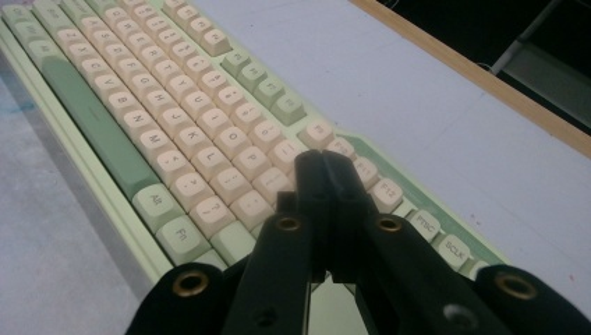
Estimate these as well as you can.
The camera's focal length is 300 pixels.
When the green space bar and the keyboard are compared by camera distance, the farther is the keyboard.
